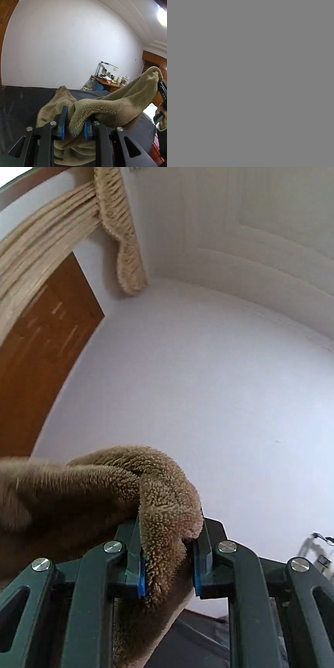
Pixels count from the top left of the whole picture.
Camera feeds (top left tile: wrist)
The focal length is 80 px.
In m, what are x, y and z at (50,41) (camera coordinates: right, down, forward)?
(-0.627, -0.854, 1.316)

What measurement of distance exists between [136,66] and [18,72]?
169.72 inches

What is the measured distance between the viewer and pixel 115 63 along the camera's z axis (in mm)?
2335

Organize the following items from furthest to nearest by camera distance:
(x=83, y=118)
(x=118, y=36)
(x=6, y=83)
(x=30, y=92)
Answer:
(x=118, y=36) → (x=6, y=83) → (x=30, y=92) → (x=83, y=118)

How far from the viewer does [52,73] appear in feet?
5.278

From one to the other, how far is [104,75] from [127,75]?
133.5 cm

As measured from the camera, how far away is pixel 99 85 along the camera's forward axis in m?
1.974

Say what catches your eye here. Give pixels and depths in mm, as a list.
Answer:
- tan fleece garment (108,106): 105 mm
- wooden desk (107,84): 1859 mm
- dark cover (11,102): 275 mm

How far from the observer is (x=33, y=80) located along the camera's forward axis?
57.07 inches

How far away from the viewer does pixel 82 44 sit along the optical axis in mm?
1644

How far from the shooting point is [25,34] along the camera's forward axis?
1.002m

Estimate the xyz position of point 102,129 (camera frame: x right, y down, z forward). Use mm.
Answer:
(22, 49, 73)

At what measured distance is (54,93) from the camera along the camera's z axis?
1.711ft

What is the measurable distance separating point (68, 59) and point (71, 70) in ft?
0.874

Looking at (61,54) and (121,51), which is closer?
(61,54)

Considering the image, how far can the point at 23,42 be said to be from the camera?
1054 mm

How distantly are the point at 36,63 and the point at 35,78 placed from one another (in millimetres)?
329
